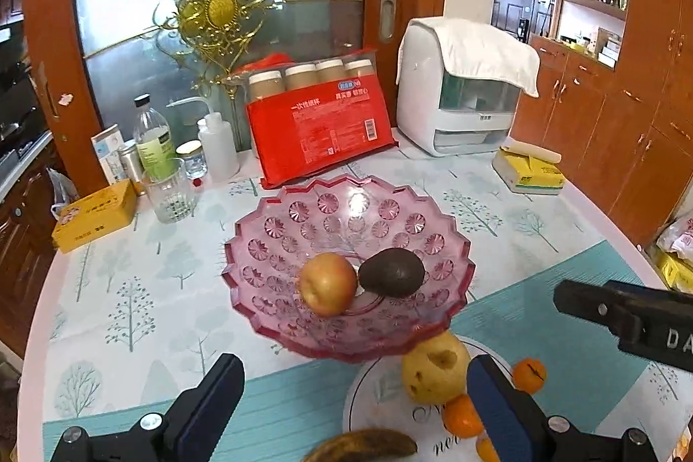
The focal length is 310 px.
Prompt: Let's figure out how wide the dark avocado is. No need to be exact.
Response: ~7 cm

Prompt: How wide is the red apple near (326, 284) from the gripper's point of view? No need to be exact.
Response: ~6 cm

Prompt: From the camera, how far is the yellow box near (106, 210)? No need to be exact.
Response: ~42 cm

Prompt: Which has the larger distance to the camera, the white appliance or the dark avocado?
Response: the white appliance

